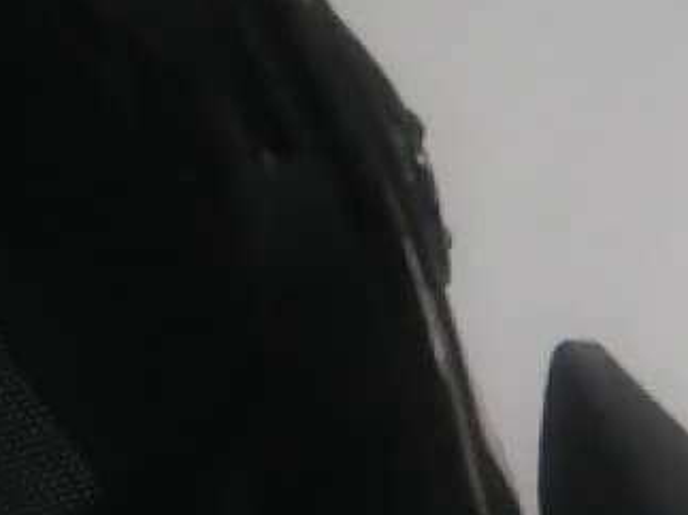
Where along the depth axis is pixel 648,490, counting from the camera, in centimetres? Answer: 8 cm.
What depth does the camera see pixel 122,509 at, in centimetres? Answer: 8 cm.
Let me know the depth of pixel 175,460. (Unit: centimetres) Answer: 9 cm.
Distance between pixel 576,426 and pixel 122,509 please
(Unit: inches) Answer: 2 in.
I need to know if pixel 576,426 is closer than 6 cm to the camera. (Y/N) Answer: N.
